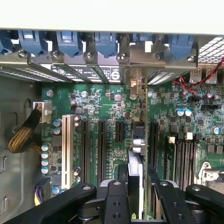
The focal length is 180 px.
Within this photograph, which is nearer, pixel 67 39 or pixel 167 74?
pixel 67 39

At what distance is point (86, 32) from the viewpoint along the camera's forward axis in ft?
0.336

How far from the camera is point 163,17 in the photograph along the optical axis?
6.7 centimetres

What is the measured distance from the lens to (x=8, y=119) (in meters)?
0.177

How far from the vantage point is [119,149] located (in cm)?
22.4

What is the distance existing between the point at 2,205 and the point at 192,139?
0.653 feet

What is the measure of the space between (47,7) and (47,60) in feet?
0.162

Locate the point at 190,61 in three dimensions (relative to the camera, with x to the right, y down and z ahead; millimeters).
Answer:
(47, -30, 107)

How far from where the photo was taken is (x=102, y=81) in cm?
20.9

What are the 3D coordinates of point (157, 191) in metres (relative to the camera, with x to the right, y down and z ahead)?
(0.024, 0.042, 0.095)

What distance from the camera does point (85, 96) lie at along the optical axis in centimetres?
22.3

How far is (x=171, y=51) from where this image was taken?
0.098 metres

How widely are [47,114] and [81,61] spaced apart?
0.117 meters

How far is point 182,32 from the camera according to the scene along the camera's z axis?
68 millimetres

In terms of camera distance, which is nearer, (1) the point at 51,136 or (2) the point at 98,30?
(2) the point at 98,30

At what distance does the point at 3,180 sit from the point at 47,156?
0.056m

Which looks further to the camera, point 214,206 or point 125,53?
point 125,53

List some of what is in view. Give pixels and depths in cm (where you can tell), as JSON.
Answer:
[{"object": "gpu", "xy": [135, 140]}, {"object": "green motherboard", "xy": [108, 98], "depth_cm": 22.2}]
